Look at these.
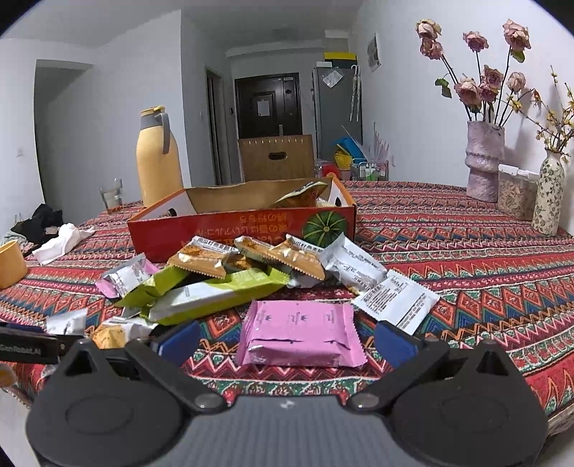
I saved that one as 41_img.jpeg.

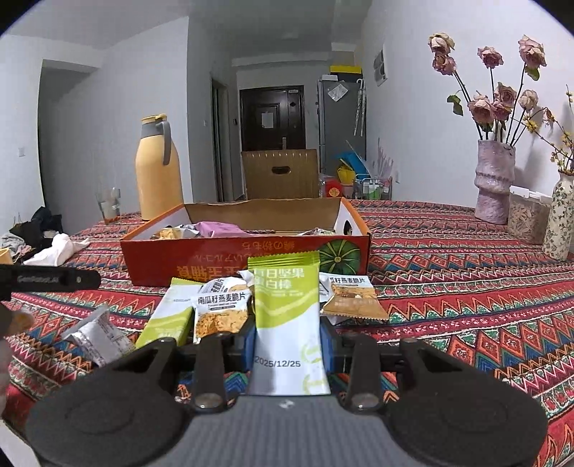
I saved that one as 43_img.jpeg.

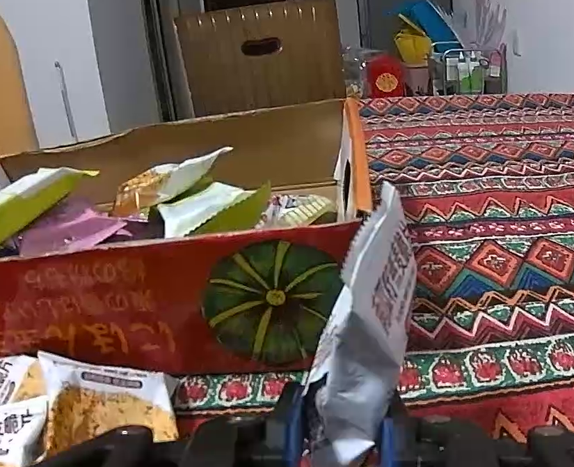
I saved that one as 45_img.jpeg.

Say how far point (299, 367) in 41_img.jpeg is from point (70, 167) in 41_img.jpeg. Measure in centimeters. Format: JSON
{"value_cm": 424.6}
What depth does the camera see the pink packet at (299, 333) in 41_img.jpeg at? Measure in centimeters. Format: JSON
{"value_cm": 19.7}
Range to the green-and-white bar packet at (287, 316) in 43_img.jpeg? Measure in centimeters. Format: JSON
{"value_cm": 14.4}
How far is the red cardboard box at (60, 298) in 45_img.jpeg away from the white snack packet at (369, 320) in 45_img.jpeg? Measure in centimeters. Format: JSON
{"value_cm": 15.4}
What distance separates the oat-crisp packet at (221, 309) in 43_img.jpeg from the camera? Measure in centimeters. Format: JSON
{"value_cm": 25.8}
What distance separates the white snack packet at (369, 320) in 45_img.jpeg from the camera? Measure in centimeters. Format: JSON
{"value_cm": 10.8}
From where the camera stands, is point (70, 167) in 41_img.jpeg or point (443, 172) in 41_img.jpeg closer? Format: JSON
{"value": "point (443, 172) in 41_img.jpeg"}
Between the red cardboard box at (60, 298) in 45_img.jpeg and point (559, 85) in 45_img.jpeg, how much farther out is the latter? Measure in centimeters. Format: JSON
{"value_cm": 115.2}
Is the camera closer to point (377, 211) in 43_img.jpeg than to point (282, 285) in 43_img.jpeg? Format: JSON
{"value": false}
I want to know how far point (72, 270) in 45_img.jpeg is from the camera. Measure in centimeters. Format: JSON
{"value_cm": 20.1}
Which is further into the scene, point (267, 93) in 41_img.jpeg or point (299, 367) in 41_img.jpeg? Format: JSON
{"value": "point (267, 93) in 41_img.jpeg"}
